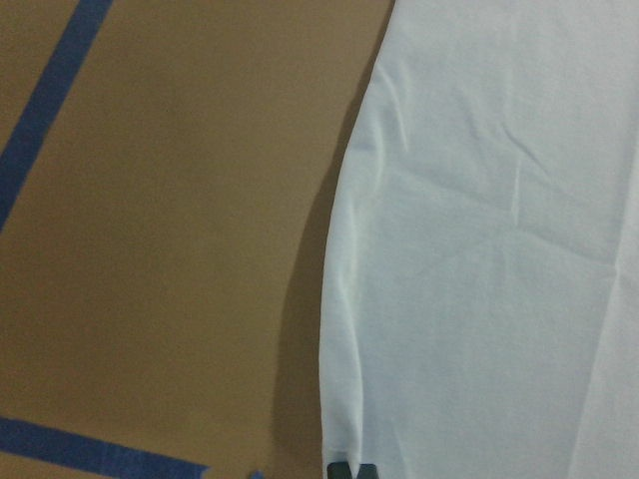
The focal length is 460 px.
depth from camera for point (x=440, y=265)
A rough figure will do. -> 8 inches
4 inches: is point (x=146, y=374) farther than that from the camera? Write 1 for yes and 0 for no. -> 1
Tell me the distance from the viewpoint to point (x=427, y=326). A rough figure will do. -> 8 inches
